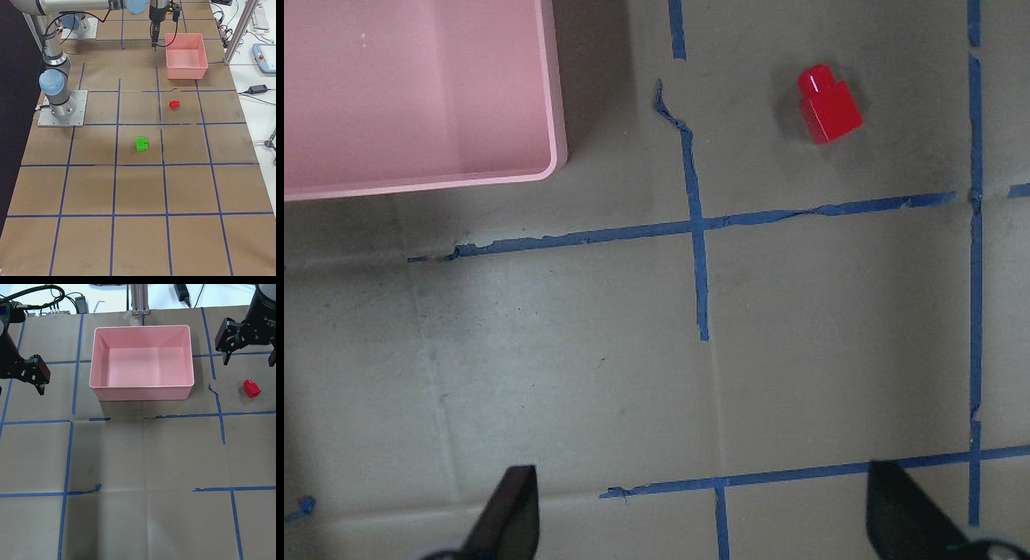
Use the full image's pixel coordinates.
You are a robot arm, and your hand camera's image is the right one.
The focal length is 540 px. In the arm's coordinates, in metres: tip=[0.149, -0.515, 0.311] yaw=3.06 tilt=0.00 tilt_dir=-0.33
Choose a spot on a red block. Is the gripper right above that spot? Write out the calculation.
Red block: pixel (829, 102)
Where the gripper would land: (674, 306)
Offset right in the image ≈ 0.120 m
Offset up in the image ≈ 0.161 m
Image right, in the arm's axes = (cos(yaw), sin(yaw)) = (cos(3.06), sin(3.06)) = (-0.997, 0.082)
Image up, in the arm's axes = (-sin(yaw), cos(yaw)) = (-0.082, -0.997)
Move = offset right · image right + offset up · image up = 0.120 · (-0.997, 0.082) + 0.161 · (-0.082, -0.997) = (-0.133, -0.151) m
Target = tip + move = (0.149, -0.515) + (-0.133, -0.151) = (0.016, -0.666) m
Distance to move = √((-0.133)² + (-0.151)²) = 0.201 m
Lined up (within 0.02 m)? 0.201 ≥ 0.02, so no
